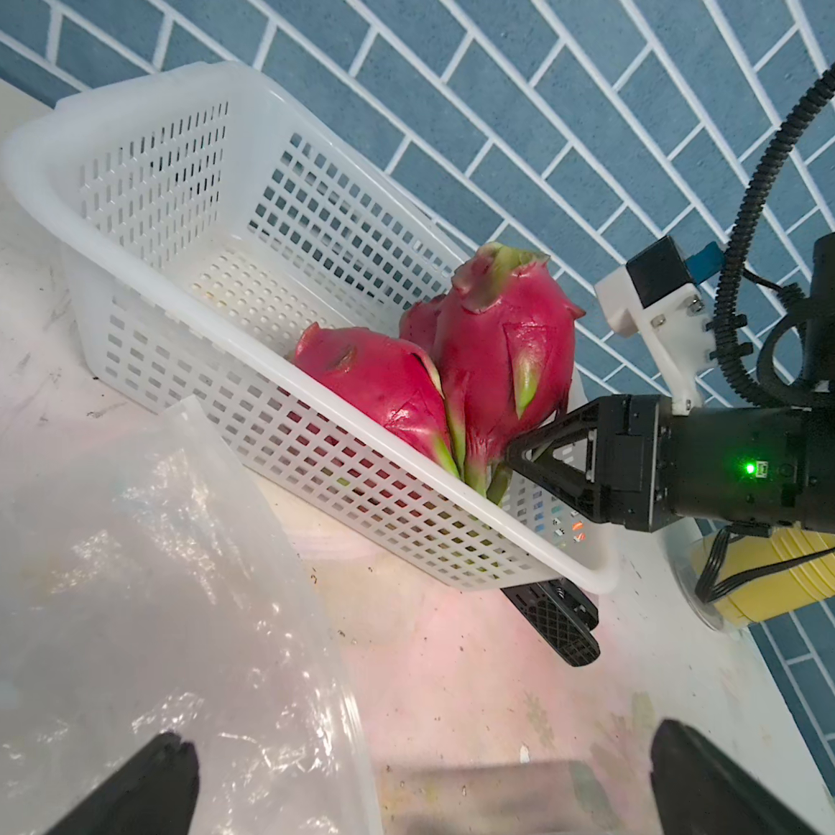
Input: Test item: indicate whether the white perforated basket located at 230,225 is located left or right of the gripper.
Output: left
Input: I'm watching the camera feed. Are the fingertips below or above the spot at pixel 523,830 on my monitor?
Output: above
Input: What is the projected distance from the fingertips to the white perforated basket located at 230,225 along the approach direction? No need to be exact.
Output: approx. 36 cm
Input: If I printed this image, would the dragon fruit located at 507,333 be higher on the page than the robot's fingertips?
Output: yes
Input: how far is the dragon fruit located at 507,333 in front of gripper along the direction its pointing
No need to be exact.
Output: approx. 21 cm
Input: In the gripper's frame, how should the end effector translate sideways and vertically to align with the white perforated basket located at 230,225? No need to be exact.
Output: 15 cm left, 7 cm up
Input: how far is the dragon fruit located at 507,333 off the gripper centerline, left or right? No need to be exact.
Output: 5 cm right
